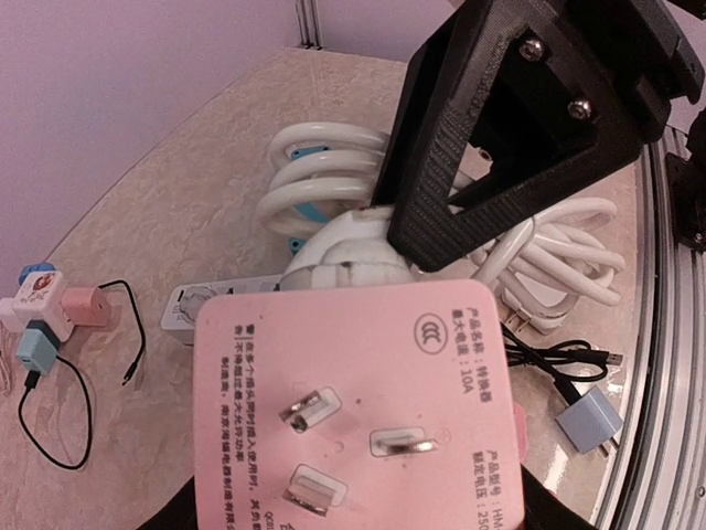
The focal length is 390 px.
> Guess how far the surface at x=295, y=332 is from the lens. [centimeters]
7.1
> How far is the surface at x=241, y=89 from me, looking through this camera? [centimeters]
63.7
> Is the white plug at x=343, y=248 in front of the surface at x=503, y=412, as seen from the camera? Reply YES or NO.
NO
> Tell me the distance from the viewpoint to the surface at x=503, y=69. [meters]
0.092
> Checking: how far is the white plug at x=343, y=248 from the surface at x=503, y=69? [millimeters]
66
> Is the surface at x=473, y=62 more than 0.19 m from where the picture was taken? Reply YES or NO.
NO
